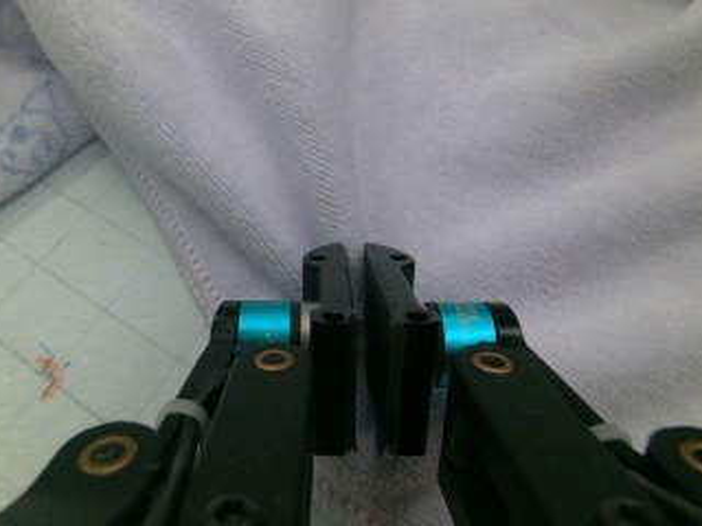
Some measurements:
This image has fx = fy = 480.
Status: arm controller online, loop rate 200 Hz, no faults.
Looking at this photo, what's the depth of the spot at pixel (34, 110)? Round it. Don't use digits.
Thirteen centimetres
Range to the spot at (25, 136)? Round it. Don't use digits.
Thirteen centimetres
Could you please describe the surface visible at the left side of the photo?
It is a pale surface marked with a grid of lines.
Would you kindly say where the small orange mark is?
On the grid-lined surface, left of the gripper
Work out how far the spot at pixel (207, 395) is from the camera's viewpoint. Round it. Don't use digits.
Seven centimetres
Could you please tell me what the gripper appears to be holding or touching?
The gripper's jaws appear to be pinching or touching a pale fabric.
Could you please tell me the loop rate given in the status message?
200 Hz
